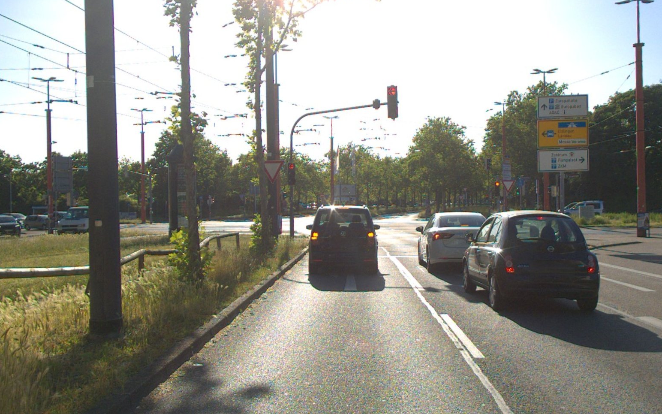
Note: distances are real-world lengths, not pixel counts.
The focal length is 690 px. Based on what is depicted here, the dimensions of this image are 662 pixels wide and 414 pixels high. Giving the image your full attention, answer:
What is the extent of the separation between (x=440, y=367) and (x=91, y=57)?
476 centimetres

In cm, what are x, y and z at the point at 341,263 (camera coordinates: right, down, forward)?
(24, 129, 1671)

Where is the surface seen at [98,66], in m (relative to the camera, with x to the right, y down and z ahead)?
(-2.46, -1.42, 7.42)

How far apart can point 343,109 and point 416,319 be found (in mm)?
17227

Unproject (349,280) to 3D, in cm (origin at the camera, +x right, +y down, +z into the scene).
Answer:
(41, 155, 1528)

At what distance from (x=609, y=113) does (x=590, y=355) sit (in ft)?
256

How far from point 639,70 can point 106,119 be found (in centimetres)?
3637

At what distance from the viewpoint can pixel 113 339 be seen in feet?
24.3

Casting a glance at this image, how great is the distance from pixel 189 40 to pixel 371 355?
22.6ft

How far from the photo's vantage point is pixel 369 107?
26.1 metres

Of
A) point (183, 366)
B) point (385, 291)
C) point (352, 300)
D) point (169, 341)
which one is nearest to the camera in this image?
point (183, 366)

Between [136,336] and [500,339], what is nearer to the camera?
[136,336]

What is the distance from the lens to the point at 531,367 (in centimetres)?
683

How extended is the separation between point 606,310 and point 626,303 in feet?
2.62

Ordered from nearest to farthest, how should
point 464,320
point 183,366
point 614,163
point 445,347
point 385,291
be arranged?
point 183,366, point 445,347, point 464,320, point 385,291, point 614,163

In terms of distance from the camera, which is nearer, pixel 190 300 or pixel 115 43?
pixel 115 43

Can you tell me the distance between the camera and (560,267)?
10469mm

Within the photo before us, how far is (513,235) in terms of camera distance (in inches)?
419

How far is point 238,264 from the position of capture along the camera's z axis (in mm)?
14483

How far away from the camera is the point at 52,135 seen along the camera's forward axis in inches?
2358

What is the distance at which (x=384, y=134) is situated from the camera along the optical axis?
47.3 meters

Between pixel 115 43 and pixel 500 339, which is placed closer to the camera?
pixel 115 43

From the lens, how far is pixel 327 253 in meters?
16.8
